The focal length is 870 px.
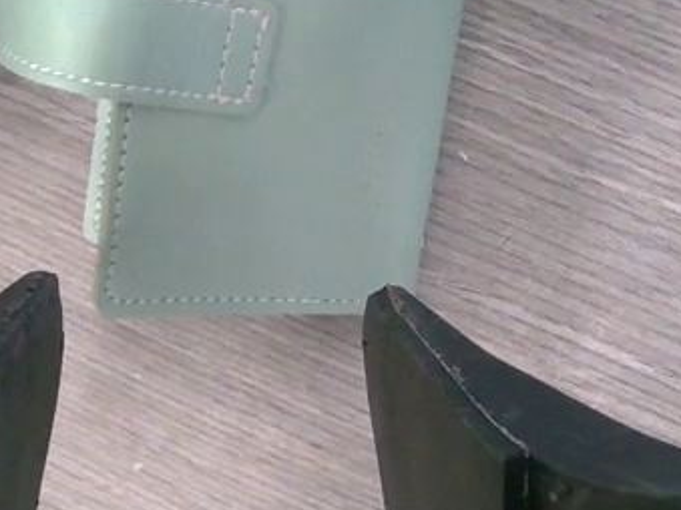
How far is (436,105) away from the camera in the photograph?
0.187 m

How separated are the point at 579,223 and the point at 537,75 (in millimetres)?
35

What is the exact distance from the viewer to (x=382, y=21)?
0.173 meters

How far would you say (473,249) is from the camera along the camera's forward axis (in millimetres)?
208

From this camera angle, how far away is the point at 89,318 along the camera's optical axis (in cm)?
21.2

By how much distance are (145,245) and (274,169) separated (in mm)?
29

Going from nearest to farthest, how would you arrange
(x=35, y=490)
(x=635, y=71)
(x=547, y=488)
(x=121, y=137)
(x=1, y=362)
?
(x=547, y=488), (x=1, y=362), (x=35, y=490), (x=121, y=137), (x=635, y=71)

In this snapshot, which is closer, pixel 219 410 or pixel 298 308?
pixel 298 308

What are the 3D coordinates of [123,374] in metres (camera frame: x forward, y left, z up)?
(0.214, 0.055, -0.030)

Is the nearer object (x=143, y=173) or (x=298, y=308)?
(x=143, y=173)

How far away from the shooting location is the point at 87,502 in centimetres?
22.0

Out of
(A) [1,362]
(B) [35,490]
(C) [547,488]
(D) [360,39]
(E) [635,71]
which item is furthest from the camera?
(E) [635,71]

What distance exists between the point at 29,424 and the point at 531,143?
0.424ft

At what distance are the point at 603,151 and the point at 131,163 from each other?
0.109 meters

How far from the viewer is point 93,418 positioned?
216 mm

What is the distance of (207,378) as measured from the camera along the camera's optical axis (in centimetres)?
21.4

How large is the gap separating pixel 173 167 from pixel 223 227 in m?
0.017

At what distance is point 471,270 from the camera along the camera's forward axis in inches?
8.20

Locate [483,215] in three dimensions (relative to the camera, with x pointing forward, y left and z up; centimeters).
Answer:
(20.6, -3.2, 0.9)

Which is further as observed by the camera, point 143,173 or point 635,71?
point 635,71

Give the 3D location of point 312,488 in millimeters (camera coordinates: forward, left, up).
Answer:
(218, 8, -57)

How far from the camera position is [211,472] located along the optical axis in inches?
8.59
